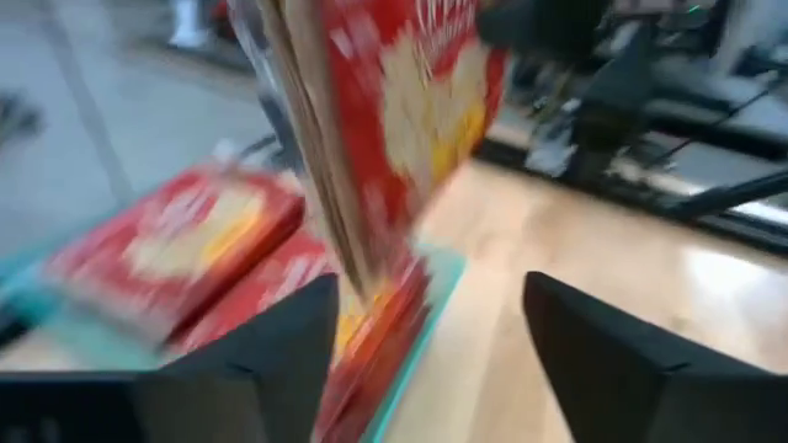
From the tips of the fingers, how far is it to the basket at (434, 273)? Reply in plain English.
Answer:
The Euclidean distance from the gripper fingertips to the basket at (434, 273) is 195 millimeters.
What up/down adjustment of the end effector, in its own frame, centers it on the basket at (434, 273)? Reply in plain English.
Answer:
In gripper coordinates, the vertical correction needed to align with the basket at (434, 273) is 82 millimeters down.
